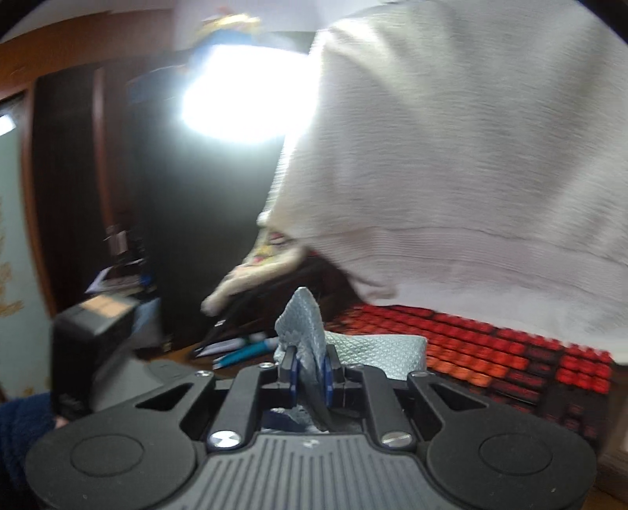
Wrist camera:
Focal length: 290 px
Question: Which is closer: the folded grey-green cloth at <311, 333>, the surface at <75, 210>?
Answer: The folded grey-green cloth at <311, 333>

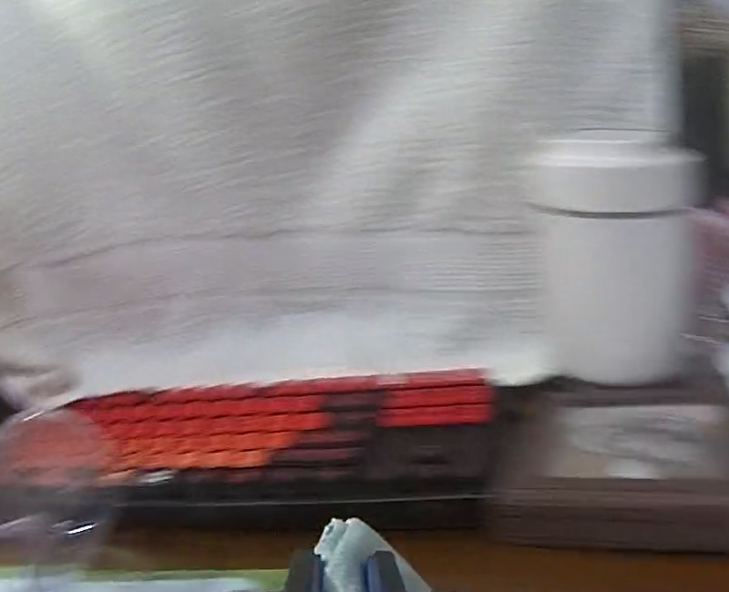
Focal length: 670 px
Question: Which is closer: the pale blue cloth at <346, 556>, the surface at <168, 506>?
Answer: The pale blue cloth at <346, 556>

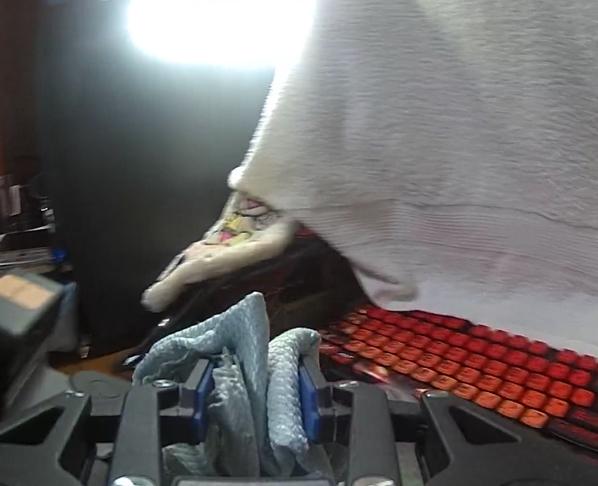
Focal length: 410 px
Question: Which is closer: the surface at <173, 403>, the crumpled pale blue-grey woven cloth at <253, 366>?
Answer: The surface at <173, 403>

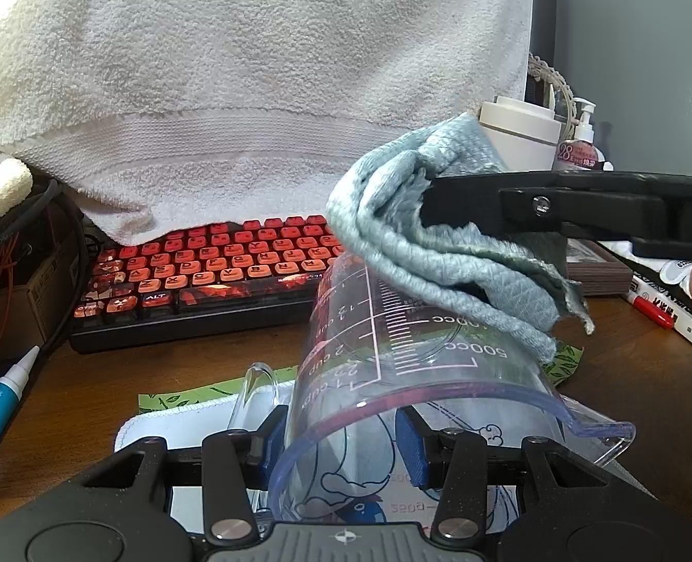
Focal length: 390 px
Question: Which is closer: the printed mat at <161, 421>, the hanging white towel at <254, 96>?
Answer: The printed mat

